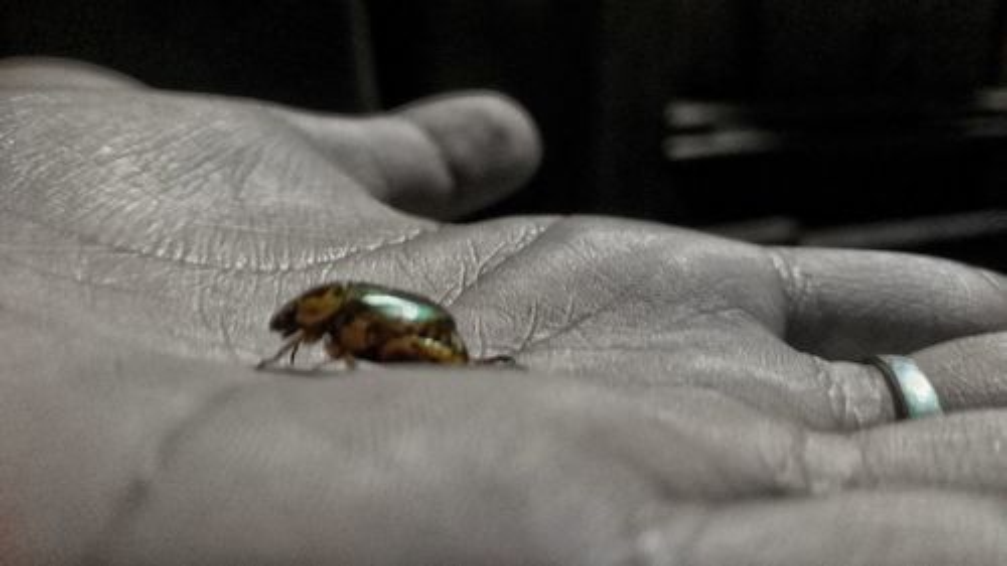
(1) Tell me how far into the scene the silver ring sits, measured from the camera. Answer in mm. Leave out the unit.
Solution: 332
